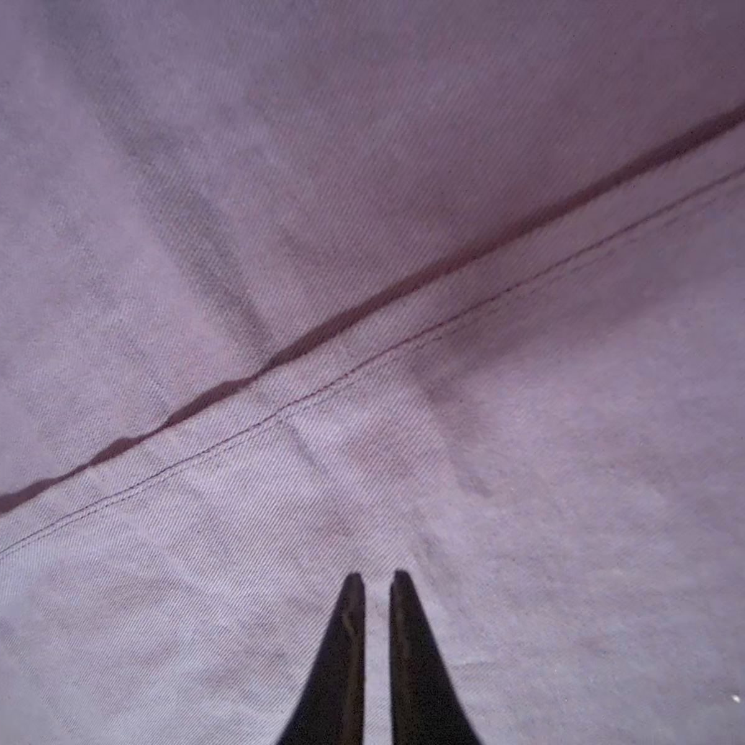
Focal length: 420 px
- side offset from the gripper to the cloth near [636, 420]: 3.1 inches to the right.
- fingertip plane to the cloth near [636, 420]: 1.5 inches.
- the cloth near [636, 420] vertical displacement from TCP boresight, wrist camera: 0.7 inches up.
